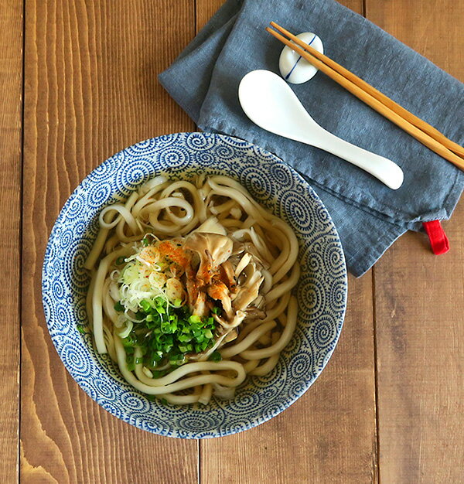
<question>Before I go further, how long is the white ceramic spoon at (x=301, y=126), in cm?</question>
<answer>13.7 cm</answer>
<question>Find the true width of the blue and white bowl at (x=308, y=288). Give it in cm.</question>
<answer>20.3 cm</answer>
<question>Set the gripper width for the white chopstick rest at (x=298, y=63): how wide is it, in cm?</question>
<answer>2.9 cm</answer>
